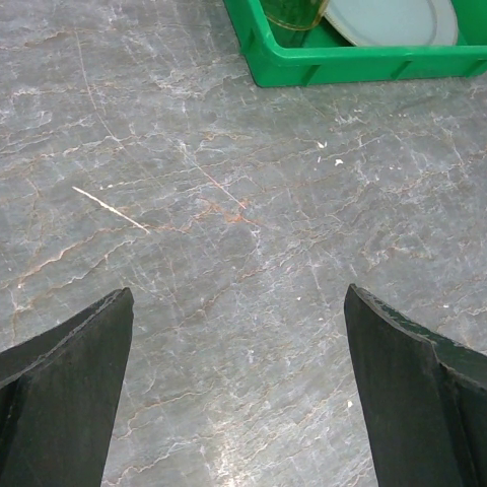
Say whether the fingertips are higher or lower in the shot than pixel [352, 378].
In the shot, the fingertips appear higher than pixel [352, 378].
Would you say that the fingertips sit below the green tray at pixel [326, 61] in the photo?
Yes.
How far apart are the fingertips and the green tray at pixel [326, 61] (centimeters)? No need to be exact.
Something like 33 cm.
